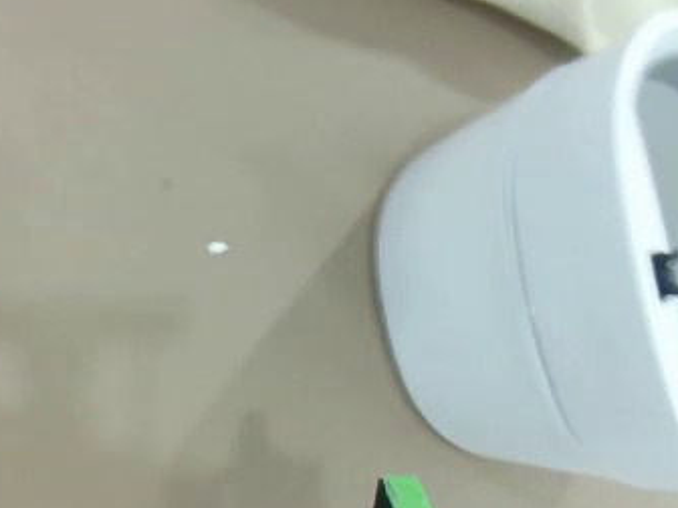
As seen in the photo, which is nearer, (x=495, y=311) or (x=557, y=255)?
(x=557, y=255)

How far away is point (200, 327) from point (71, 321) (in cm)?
4.5

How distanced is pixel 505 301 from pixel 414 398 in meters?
0.080

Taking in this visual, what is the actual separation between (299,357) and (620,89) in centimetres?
15.0

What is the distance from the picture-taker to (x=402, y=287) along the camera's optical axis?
10.22 inches

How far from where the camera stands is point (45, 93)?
243 mm

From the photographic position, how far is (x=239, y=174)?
0.872 feet

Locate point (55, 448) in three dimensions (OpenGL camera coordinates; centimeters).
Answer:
(-9.4, -6.5, -22.6)

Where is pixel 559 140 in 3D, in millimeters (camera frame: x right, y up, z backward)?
(58, 30, -184)

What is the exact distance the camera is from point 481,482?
28.5 cm

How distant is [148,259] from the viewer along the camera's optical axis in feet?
0.815

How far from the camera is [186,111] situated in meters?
0.262

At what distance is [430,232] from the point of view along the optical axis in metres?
0.242

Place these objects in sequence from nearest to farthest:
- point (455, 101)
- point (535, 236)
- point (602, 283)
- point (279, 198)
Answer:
point (602, 283) < point (535, 236) < point (279, 198) < point (455, 101)

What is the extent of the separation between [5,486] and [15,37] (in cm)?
16.1

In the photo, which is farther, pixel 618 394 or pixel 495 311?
pixel 495 311

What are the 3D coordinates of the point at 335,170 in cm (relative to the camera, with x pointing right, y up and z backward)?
(-0.1, 3.2, -28.1)

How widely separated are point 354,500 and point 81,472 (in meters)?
0.101

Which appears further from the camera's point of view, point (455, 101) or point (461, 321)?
point (455, 101)

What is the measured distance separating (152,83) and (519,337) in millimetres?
156

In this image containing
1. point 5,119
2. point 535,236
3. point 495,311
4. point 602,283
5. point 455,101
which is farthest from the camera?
point 455,101

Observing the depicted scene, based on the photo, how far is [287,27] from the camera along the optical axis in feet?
0.929

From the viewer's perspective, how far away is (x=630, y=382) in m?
0.168
